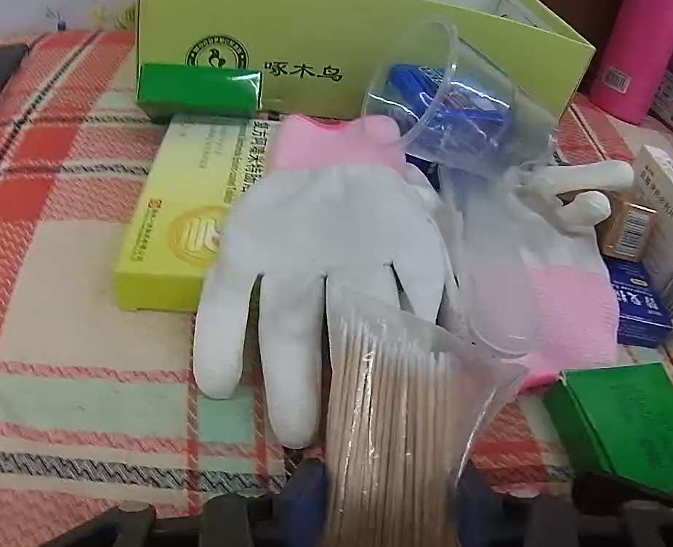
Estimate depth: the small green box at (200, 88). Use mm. 250
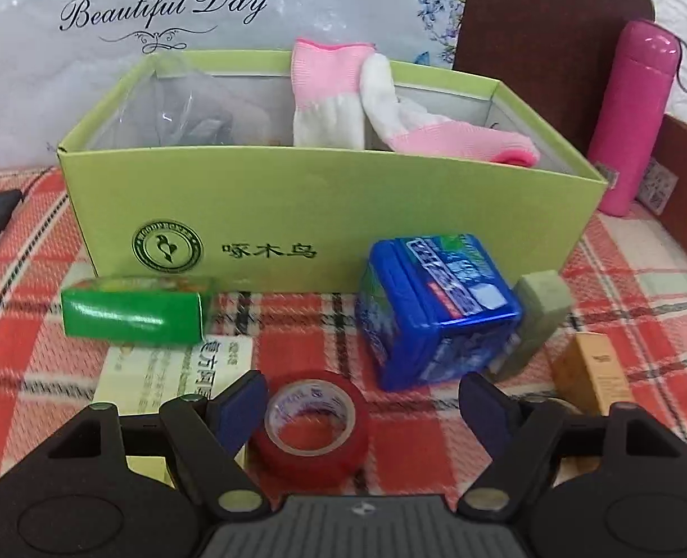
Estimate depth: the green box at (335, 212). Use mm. 188
